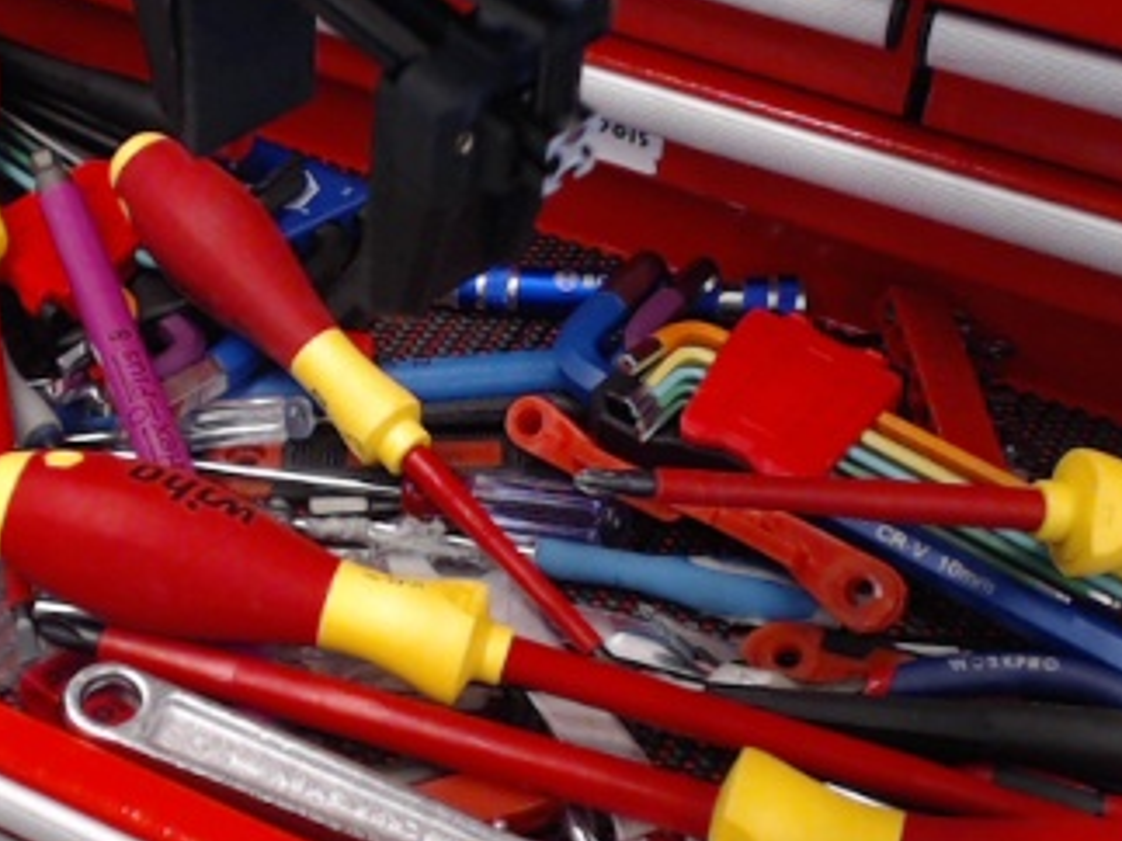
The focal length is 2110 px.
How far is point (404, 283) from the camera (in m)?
0.310
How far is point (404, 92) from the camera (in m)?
0.284
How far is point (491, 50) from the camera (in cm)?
28.1
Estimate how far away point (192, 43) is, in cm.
33.2
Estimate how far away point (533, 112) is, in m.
0.284
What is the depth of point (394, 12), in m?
0.297
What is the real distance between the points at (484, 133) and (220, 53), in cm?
7.0
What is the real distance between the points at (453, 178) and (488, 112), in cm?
1.0
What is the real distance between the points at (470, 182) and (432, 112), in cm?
1.4
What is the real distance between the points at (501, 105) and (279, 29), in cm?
7.3
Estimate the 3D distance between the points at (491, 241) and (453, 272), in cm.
0.8
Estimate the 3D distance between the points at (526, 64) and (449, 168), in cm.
1.7
